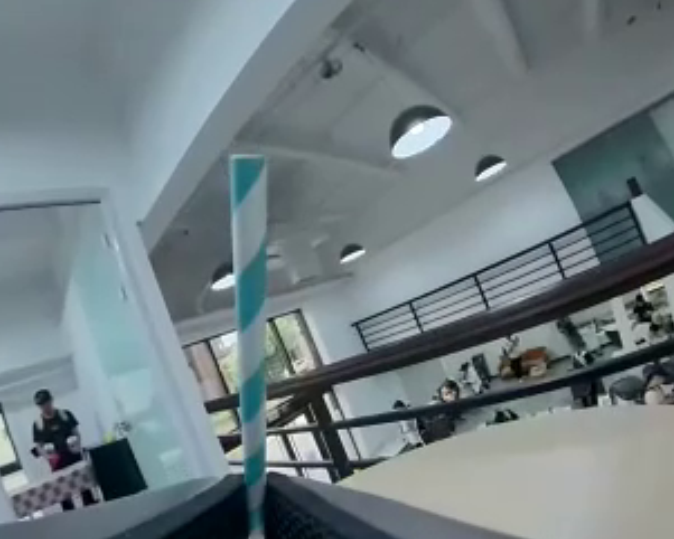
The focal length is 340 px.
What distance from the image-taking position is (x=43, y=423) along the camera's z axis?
7.353 feet

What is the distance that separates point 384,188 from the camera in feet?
22.658

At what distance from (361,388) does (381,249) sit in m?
3.026

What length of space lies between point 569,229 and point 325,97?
183.97 inches

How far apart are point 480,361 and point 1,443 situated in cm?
911.0

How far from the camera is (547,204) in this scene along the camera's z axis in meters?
5.752

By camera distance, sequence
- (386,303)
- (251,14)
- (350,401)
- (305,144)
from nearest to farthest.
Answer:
(251,14) → (305,144) → (350,401) → (386,303)

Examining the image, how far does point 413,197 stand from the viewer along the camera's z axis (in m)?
6.735

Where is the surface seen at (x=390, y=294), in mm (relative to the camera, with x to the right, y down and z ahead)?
(1190, 534, 7528)

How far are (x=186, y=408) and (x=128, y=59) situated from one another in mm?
2196

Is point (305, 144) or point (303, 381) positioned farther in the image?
point (305, 144)

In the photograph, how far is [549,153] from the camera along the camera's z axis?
5.550m

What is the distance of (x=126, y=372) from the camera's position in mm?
1697

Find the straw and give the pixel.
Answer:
[247,354]

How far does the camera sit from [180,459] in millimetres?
1515

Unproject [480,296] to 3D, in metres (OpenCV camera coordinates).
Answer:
(2.806, 0.488, 6.562)

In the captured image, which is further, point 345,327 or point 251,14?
point 345,327

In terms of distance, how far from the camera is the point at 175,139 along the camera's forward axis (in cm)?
149.7
